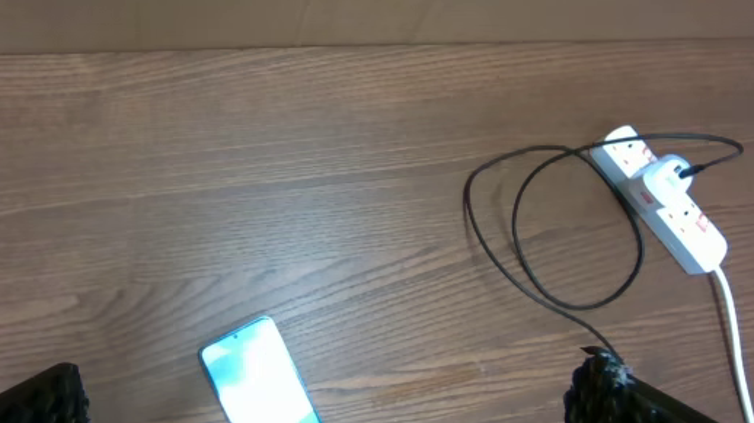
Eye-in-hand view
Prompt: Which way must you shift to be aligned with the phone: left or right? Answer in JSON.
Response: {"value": "left"}

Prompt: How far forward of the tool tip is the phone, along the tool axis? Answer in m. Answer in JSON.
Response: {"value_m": 0.267}

